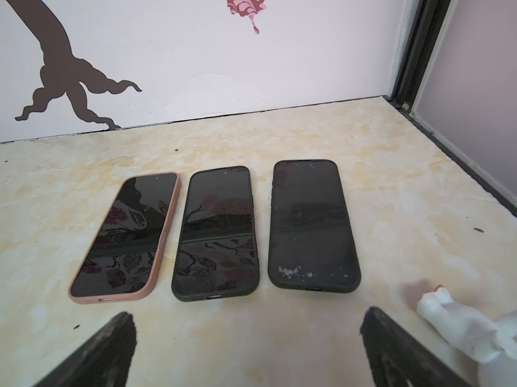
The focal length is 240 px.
In the approach direction, what's the distance between the fingertips and the pink case at x=160, y=249? Round it. Answer in a sentence.
It's 11 centimetres.
The distance from the gripper fingertips to the dark phone case at x=313, y=224 is what? Round it. Answer in a sentence.
The dark phone case at x=313, y=224 is 15 centimetres away.
Within 4.7 centimetres, is the end effector aimed at the pink case at x=160, y=249?
no
